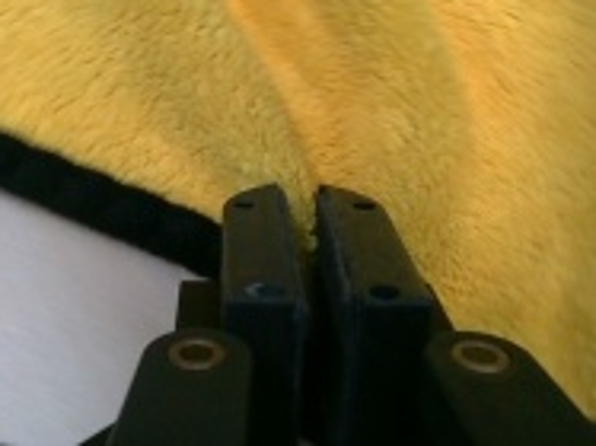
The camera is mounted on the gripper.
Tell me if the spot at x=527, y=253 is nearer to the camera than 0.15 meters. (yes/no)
yes
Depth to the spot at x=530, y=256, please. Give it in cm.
I'd estimate 9.7 centimeters.
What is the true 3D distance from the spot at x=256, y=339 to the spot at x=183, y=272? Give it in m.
It comes to 0.024 meters.
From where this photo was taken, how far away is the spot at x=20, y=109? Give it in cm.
The depth is 10.2 centimeters.
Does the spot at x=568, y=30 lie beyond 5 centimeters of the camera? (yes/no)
yes
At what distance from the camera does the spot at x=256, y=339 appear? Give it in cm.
7.5 centimeters, roughly.
